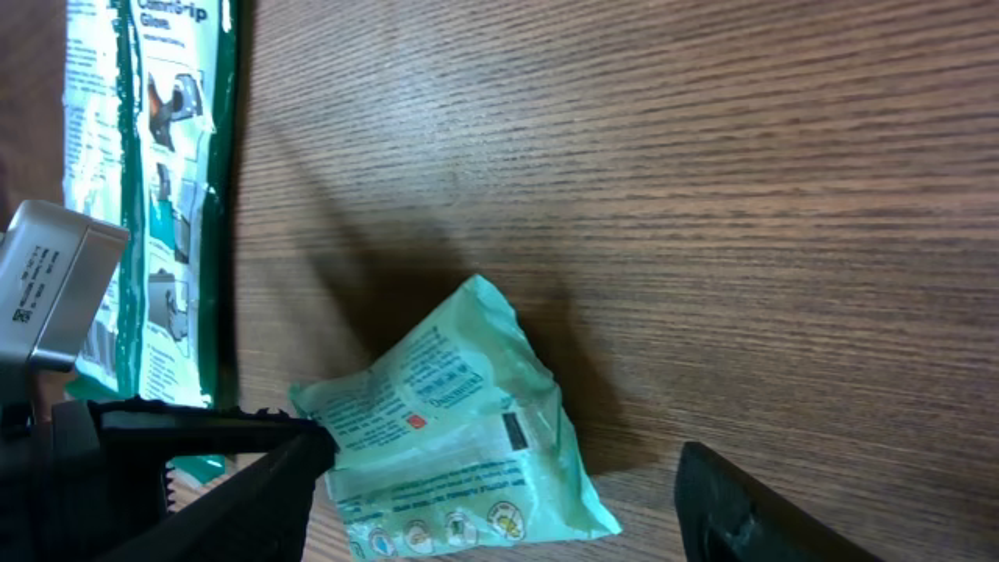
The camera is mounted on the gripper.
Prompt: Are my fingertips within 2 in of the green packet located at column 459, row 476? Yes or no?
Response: no

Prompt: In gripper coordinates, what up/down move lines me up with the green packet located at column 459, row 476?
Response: down 1.9 in

